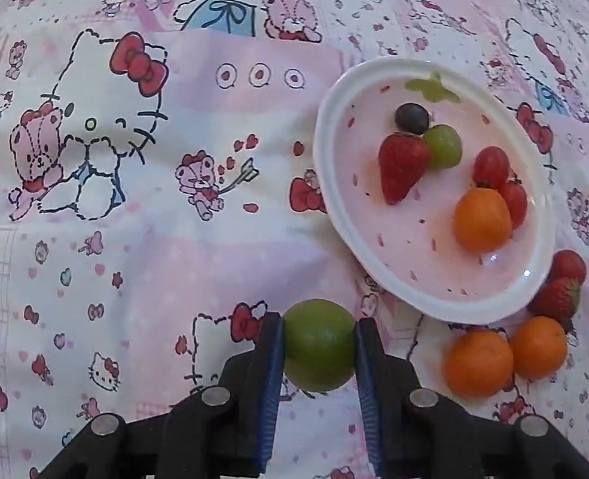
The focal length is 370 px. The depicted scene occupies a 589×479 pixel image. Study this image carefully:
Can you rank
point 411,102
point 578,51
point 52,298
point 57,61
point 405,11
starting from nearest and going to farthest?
1. point 52,298
2. point 57,61
3. point 411,102
4. point 405,11
5. point 578,51

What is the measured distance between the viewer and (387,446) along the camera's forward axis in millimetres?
65

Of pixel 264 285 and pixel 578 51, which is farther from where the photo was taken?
pixel 578 51

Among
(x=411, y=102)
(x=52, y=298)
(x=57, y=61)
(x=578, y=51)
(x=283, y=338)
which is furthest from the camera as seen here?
(x=578, y=51)

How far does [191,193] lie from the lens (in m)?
0.201

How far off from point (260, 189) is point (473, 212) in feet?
0.442

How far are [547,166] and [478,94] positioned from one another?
0.094m

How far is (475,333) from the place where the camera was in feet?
0.645

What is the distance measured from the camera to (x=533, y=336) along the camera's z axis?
0.653ft

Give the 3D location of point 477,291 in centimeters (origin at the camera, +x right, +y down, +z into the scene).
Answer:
(12.0, 3.5, 22.0)

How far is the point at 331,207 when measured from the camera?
0.195 metres

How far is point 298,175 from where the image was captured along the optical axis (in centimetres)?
21.7

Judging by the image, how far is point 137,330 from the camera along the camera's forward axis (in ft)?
0.537

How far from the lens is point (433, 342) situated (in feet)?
0.695

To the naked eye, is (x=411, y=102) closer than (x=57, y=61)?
No

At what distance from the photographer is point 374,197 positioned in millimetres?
234

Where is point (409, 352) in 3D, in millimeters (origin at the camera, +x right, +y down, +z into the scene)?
(69, 69, 208)

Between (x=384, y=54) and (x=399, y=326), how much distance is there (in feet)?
0.681

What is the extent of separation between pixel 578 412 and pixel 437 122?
0.848 ft

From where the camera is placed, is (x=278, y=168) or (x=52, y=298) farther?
(x=278, y=168)

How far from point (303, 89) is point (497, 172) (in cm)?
15.2

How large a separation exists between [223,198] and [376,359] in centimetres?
14.0

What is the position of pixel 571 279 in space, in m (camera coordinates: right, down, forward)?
(0.197, 0.030, 0.208)
